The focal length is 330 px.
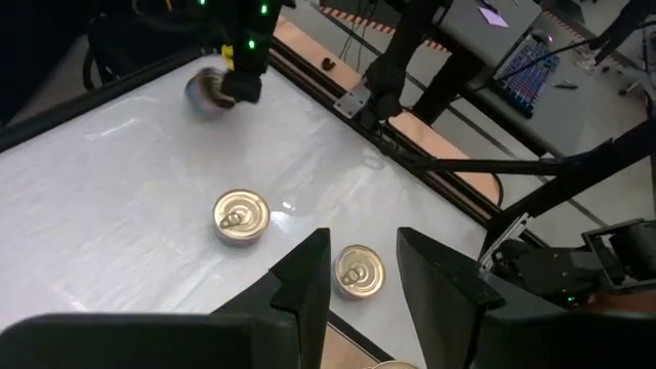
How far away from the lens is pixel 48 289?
41.3cm

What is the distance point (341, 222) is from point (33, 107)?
1519mm

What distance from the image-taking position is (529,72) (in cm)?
100.8

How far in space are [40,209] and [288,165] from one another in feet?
1.236

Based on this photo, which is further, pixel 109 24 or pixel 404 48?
pixel 109 24

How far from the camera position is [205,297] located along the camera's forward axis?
470 mm

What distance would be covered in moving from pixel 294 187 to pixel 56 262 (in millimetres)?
361

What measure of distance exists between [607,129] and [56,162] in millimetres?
3823

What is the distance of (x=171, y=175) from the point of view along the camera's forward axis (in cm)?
54.7

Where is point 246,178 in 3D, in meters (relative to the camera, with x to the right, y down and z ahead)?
(-0.150, -0.016, 0.592)

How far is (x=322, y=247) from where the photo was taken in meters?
0.087

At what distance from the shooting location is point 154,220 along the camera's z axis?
501 millimetres

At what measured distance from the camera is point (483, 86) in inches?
35.43

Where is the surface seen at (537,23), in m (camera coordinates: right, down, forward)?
(0.702, -0.558, 1.113)

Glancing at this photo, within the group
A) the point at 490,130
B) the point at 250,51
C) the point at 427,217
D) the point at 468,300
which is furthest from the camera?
the point at 490,130

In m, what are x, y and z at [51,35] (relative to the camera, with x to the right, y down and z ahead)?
(-1.197, -0.654, 1.411)

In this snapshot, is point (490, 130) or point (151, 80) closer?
point (151, 80)

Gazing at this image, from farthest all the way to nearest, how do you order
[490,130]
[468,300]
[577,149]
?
[490,130] > [577,149] > [468,300]

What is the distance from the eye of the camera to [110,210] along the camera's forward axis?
486mm

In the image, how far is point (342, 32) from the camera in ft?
7.975

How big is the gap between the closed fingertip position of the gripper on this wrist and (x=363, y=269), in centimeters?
43.6

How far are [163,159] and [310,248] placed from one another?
548mm

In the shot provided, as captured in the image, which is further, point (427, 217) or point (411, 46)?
point (427, 217)

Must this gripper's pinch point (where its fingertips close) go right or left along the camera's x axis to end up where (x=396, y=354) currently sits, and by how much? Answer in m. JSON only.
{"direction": "right", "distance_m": 0.093}

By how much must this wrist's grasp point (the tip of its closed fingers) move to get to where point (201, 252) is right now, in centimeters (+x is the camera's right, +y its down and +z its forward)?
(-20.5, 7.9, 39.1)

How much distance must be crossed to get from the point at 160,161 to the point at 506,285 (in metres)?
0.585

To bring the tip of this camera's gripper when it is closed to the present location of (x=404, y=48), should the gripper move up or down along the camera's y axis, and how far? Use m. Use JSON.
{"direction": "up", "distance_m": 0.265}
